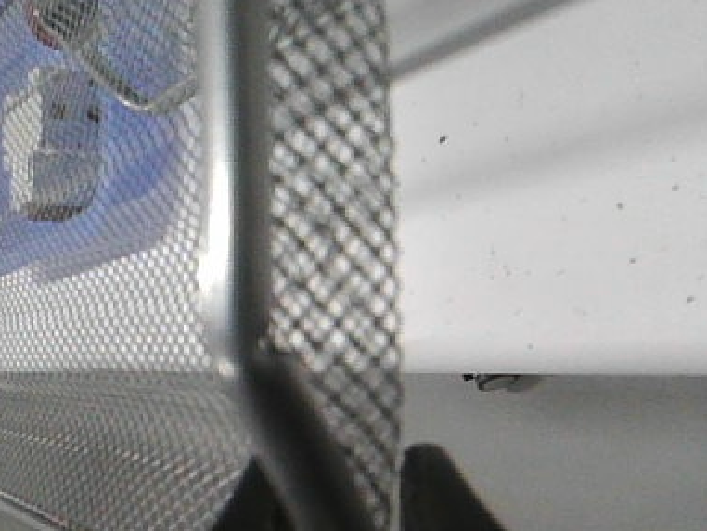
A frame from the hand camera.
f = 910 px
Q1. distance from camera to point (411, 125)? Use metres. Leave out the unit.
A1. 0.268

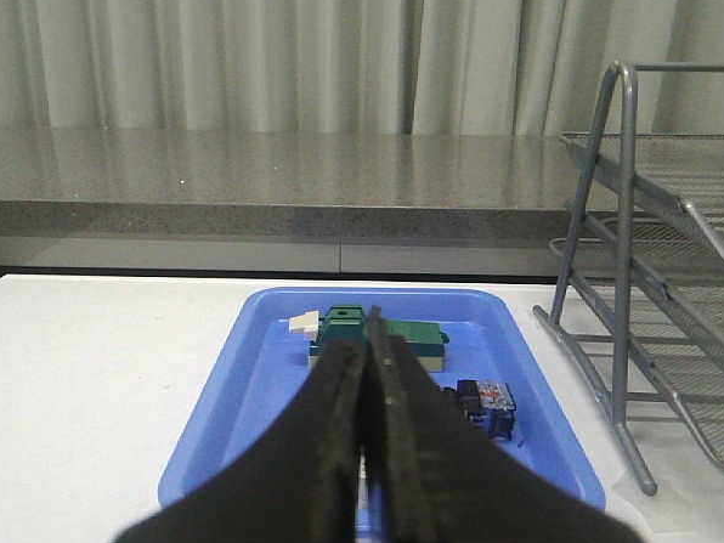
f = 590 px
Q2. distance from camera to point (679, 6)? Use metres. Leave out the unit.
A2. 1.172

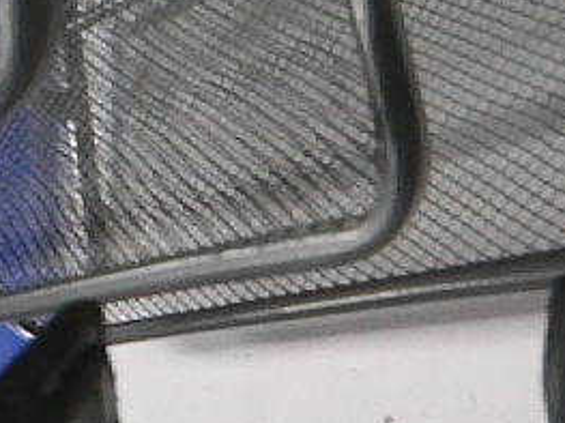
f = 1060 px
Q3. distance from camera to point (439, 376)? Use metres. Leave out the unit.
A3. 0.282

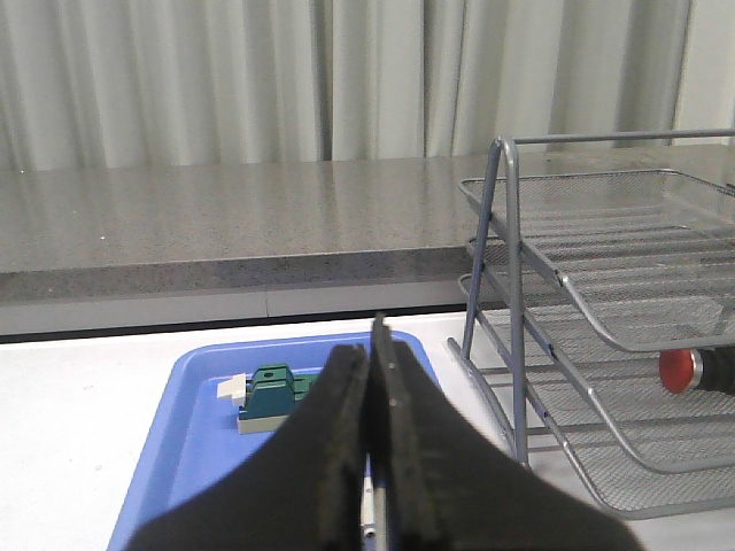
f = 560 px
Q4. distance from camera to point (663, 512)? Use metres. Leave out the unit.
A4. 0.381

